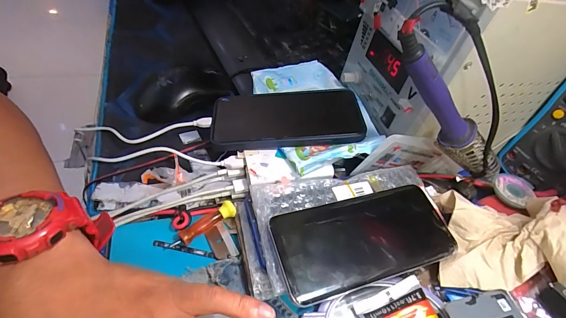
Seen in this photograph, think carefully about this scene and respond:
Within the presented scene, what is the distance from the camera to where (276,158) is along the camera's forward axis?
0.321 metres

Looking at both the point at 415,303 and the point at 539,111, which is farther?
the point at 539,111

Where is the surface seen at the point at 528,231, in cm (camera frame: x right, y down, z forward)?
(20.6, 6.1, 26.4)

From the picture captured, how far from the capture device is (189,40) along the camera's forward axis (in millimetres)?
526

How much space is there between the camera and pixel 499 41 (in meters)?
0.254

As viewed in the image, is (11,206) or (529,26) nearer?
(11,206)

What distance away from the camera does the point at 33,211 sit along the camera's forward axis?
0.653ft

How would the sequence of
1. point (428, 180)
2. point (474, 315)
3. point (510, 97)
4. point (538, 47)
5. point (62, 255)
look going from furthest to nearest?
1. point (428, 180)
2. point (510, 97)
3. point (538, 47)
4. point (474, 315)
5. point (62, 255)

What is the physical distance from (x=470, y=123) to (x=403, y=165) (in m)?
0.082

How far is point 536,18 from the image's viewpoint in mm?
245

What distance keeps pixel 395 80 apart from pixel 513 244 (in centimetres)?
18.0

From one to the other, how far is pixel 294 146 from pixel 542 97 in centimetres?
26.9

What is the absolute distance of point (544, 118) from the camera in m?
0.336

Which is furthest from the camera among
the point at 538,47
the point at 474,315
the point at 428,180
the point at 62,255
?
the point at 428,180

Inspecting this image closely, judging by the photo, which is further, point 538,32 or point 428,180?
point 428,180

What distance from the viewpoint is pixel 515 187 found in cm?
34.0

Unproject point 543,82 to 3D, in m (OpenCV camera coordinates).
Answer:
(0.261, -0.076, 0.315)

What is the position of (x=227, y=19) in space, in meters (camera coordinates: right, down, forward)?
(-0.100, -0.250, 0.563)

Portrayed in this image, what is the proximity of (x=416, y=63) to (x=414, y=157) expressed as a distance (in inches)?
5.88

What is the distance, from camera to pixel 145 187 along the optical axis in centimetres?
32.1

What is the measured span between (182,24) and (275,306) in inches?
20.50

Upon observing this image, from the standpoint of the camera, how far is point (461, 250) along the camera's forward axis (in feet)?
0.915

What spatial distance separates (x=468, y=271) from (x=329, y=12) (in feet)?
1.517
